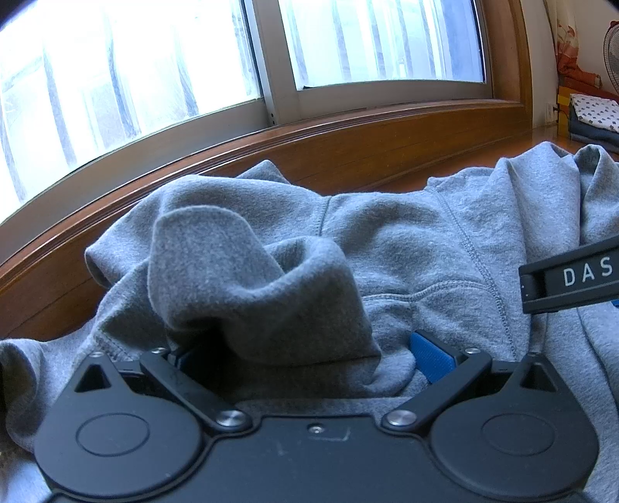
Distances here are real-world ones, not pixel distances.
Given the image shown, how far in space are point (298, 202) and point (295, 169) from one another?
0.146m

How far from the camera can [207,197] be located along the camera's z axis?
160 mm

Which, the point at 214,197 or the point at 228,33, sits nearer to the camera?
the point at 214,197

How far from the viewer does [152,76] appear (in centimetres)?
32.6

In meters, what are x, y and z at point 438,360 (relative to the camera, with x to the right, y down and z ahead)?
(0.052, 0.040, 0.106)

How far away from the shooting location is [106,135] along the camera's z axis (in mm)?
328

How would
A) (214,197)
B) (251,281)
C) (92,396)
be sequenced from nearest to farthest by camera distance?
(92,396) → (251,281) → (214,197)

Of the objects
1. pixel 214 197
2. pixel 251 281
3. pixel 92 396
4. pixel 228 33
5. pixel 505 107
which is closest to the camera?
pixel 92 396

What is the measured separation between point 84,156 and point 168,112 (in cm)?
15.4

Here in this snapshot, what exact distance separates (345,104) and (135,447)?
498mm

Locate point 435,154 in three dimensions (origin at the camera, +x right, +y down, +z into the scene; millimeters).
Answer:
(211, -187, 437)

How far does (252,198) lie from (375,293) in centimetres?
9.4

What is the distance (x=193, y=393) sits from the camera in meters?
0.069

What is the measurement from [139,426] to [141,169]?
0.366 metres

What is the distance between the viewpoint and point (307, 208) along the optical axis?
0.602ft

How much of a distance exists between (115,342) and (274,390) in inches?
3.06

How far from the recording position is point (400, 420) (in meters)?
0.059

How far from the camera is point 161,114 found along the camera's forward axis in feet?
1.191

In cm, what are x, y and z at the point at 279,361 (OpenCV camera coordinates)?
(-1.3, 3.9, 10.9)

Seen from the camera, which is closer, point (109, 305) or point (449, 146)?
point (109, 305)

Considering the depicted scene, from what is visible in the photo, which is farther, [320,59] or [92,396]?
[320,59]

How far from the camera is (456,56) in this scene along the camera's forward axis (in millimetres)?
579

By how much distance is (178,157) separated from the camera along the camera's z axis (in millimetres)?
340
